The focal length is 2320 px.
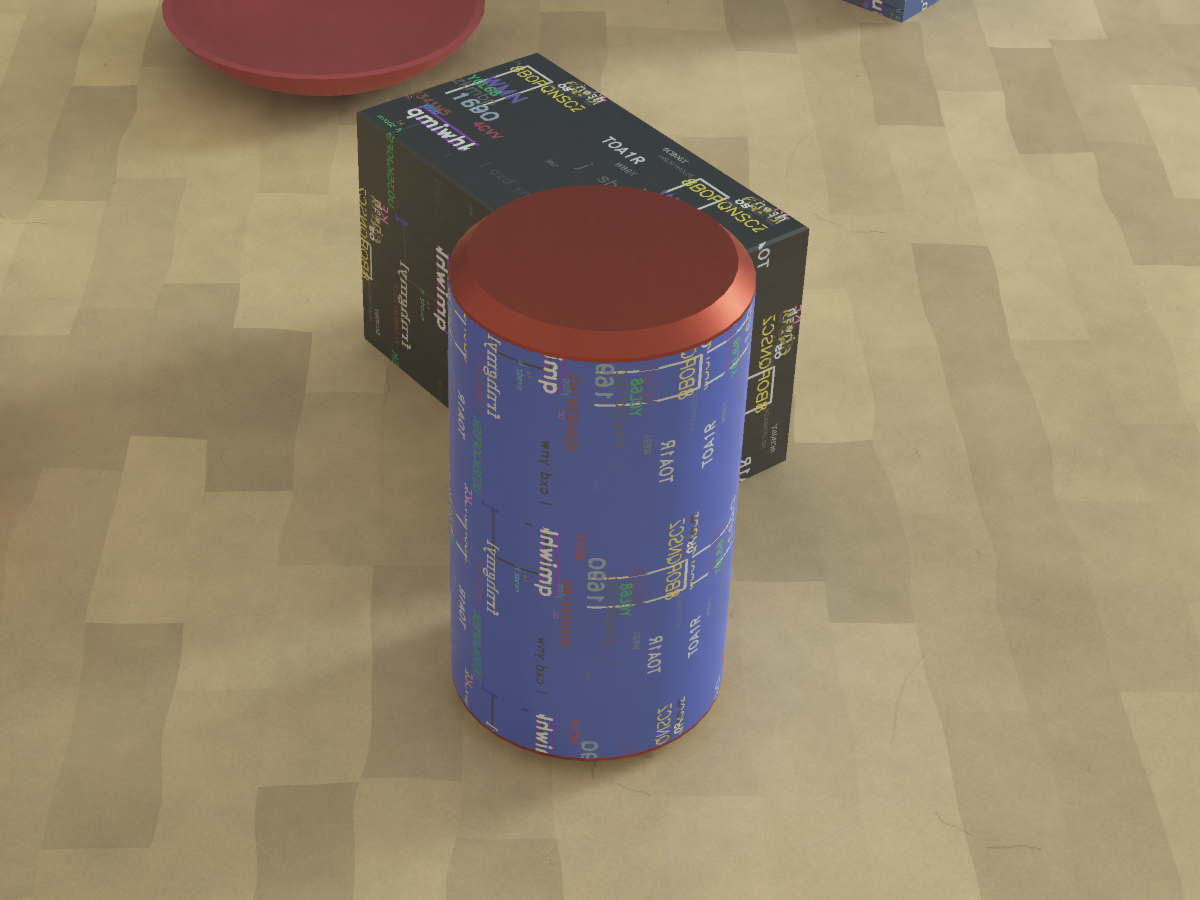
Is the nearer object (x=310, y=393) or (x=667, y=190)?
(x=667, y=190)

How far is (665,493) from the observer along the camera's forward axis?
1.624ft

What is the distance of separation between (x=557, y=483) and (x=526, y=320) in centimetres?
3.8

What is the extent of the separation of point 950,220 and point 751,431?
15.8cm

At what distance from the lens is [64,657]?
1.860ft

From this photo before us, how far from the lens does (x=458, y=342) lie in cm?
49.1

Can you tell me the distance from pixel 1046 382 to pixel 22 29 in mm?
393

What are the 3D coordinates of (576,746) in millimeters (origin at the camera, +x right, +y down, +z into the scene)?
(-5, 69, 536)

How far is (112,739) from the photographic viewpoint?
54.5 cm

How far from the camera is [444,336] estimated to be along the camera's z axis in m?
0.639

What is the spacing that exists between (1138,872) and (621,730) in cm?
12.1

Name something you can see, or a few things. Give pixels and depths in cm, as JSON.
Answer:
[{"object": "can", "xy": [594, 466], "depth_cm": 48.6}]

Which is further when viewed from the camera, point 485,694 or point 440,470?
point 440,470

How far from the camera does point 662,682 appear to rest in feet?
1.737

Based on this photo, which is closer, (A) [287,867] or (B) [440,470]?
(A) [287,867]

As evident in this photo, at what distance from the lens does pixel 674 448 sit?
0.489 meters

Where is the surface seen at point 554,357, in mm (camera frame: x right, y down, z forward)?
(-9, -19, 471)

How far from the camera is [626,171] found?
61.2 centimetres
